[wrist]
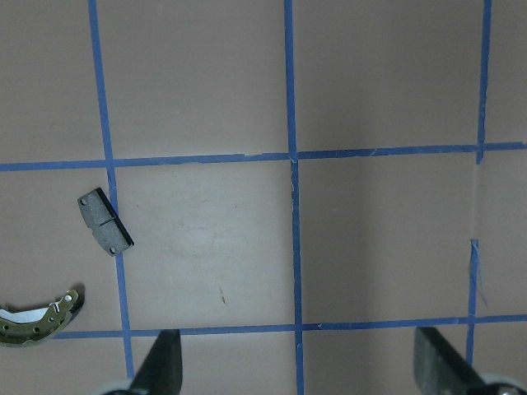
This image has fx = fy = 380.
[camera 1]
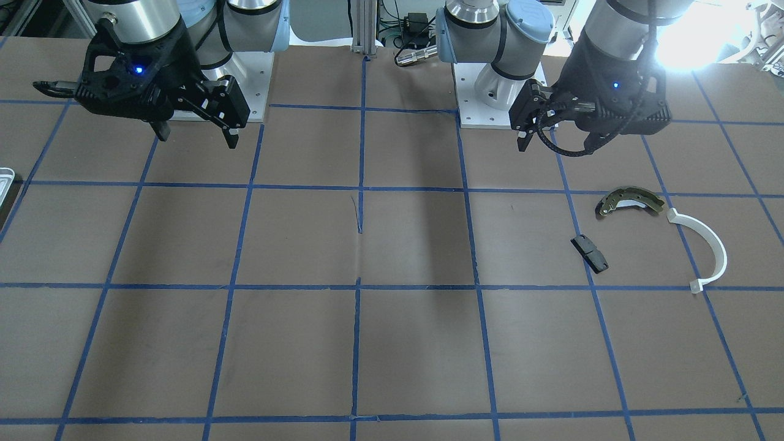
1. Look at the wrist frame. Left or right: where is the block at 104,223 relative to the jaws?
left
